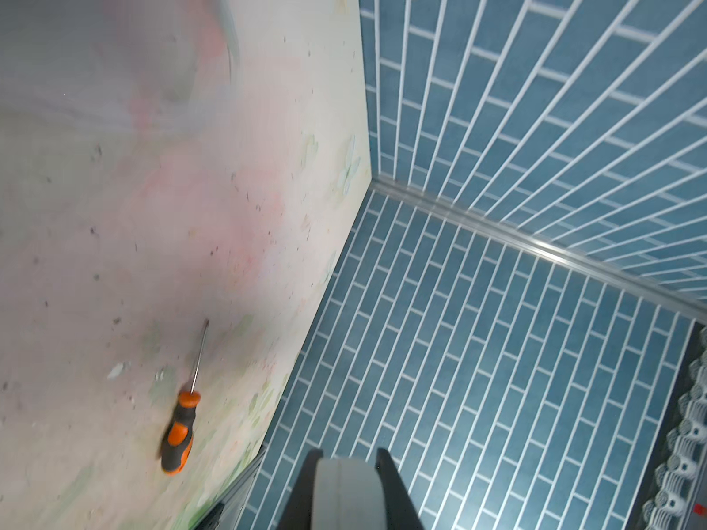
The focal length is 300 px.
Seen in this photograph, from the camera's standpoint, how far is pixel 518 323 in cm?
73.4

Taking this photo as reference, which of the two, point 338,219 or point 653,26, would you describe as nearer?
point 653,26

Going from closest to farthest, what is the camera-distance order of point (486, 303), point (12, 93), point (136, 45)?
point (12, 93)
point (136, 45)
point (486, 303)

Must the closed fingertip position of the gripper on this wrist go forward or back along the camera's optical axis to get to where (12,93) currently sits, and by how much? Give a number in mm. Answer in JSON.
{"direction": "forward", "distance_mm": 26}

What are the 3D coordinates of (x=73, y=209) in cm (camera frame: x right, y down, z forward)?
(-13.8, -2.5, 14.6)

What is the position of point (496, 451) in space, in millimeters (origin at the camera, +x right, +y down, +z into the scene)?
(344, 421, 691)

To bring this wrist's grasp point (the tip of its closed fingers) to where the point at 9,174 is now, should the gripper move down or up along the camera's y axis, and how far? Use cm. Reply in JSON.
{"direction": "up", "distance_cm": 9.3}

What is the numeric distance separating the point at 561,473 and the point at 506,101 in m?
0.754

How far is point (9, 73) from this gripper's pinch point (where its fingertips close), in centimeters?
17.8

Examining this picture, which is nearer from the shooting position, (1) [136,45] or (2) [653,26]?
(1) [136,45]

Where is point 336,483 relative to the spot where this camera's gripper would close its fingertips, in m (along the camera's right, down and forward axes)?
(-0.001, -0.008, -0.021)

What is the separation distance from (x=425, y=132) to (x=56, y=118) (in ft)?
1.740

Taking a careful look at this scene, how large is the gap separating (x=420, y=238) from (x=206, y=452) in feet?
2.081

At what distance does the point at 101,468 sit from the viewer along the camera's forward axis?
0.702 feet

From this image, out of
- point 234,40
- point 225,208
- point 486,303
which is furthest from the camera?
point 486,303

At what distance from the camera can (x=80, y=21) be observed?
129mm

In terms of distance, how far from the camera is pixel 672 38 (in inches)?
11.63

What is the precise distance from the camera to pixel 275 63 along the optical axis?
0.849 feet

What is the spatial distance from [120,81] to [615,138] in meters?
0.526

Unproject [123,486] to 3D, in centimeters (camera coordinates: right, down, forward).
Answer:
(-20.7, 18.7, 24.7)

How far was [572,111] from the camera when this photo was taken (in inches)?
15.84

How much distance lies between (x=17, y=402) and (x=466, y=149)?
0.617 meters

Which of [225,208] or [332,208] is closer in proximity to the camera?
[225,208]

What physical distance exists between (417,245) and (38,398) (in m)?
0.735

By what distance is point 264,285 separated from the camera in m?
0.388

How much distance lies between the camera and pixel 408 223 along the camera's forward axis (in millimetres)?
807

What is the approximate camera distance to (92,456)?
0.663 ft
